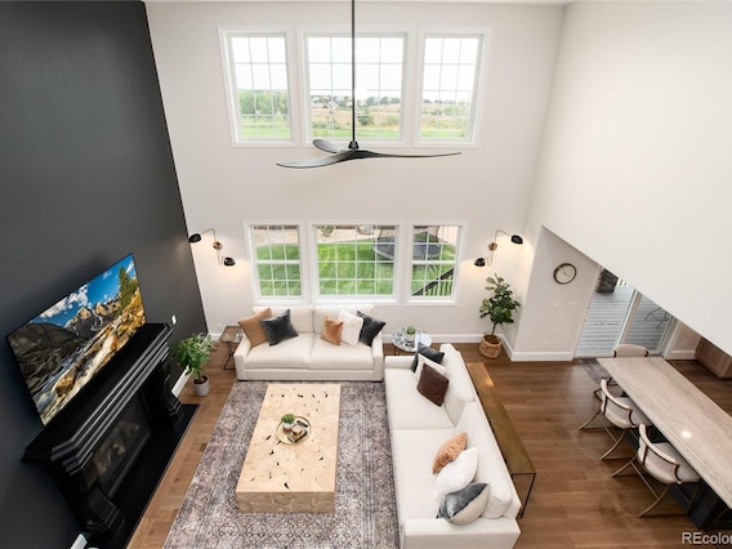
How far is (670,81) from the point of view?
3.18 metres

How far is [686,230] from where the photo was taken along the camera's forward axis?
302 cm

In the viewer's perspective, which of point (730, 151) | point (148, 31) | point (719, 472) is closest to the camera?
point (730, 151)

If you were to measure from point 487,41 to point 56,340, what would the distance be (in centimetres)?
567

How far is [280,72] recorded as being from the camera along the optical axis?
5.08 meters

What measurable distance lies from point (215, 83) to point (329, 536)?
5451mm

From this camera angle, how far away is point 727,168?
2.71m

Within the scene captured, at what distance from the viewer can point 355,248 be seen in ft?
20.2

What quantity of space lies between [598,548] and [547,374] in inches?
101

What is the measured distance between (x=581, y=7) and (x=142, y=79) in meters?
5.22

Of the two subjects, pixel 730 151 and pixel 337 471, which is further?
pixel 337 471

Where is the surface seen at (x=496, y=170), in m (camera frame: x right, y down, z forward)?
(1.89, -1.51, 5.57)

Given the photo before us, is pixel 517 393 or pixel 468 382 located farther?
pixel 517 393

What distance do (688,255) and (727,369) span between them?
173 inches

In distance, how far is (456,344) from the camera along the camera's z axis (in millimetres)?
6674

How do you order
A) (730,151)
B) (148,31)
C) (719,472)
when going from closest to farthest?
(730,151) < (719,472) < (148,31)

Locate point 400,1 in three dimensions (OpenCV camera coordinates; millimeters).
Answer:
(409, -3328, 4649)

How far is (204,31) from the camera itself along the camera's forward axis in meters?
4.71

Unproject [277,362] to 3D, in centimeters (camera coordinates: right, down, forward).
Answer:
(-128, 127, 542)

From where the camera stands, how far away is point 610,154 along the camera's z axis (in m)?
3.93

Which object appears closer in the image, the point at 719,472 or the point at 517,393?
the point at 719,472

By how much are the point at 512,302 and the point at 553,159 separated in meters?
2.17

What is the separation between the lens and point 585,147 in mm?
4371
